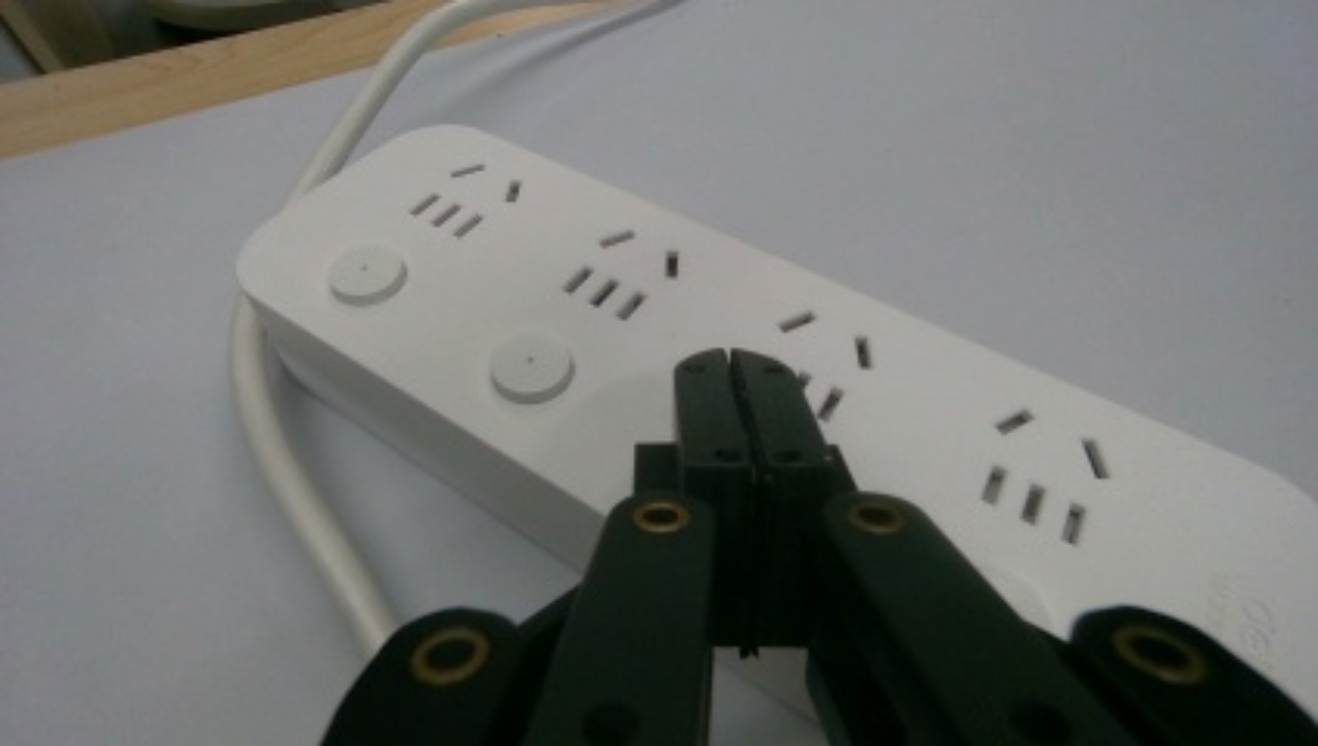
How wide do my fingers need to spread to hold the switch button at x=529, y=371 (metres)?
0.015 metres
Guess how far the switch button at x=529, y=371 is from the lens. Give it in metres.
0.118 metres
